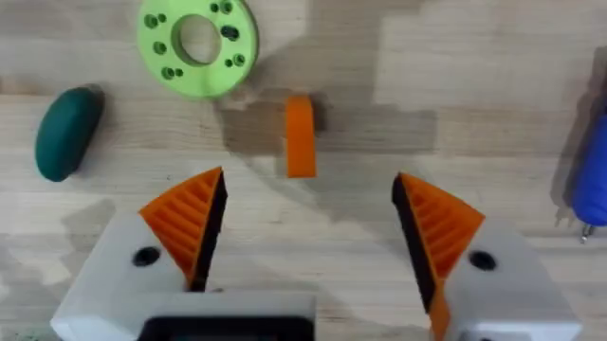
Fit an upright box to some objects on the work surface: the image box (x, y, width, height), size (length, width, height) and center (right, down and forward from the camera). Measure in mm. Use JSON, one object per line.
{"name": "orange plastic block", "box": [285, 96, 31, 82], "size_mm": [43, 20, 88], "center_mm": [-3, -33, 265]}
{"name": "dark green oval object", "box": [35, 87, 69, 95], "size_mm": [84, 32, 33], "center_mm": [-193, -32, 291]}

